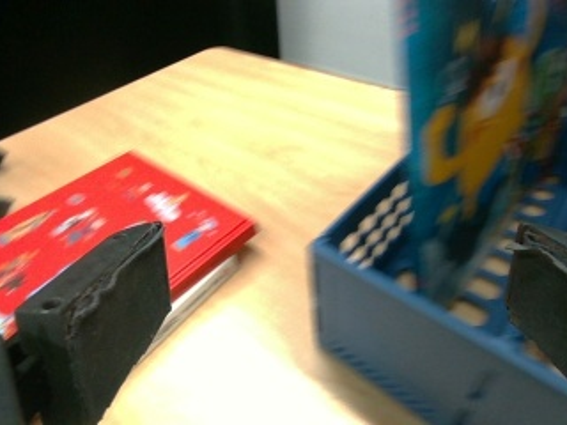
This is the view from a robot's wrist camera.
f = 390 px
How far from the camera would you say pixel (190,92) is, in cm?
50.9 centimetres
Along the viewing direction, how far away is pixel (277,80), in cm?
51.5 centimetres
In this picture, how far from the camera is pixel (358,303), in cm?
16.8 centimetres
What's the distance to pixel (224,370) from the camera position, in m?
0.225 metres
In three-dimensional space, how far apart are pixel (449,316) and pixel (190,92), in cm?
45.7 centimetres
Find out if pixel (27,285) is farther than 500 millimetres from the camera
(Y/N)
N
